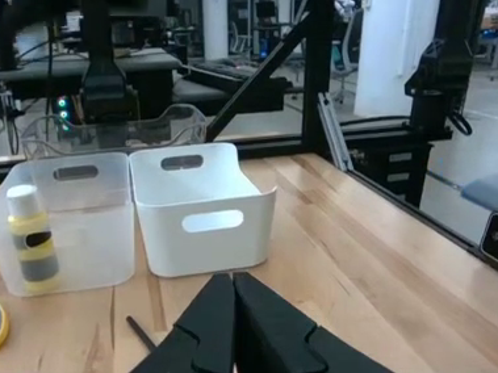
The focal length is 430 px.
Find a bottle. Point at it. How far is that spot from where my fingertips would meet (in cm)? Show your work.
Where the fingertips would meet: pixel (234, 289), depth ≈ 11.0 cm
Bottle: pixel (28, 218), depth ≈ 37.4 cm
Forward = object depth - fingertip depth = 37.4 - 11.0 = 26.4 cm
Right of the fingertips ≈ -15.6 cm
Down from the fingertips ≈ -1.6 cm
Total distance = sqrt(forward^2 + right^2 + down^2) = sqrt(26.4^2 + (-15.6)^2 + (-1.6)^2) = 30.7 cm
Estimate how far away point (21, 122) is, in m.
1.118
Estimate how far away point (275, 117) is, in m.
0.988
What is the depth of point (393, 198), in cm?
57.6
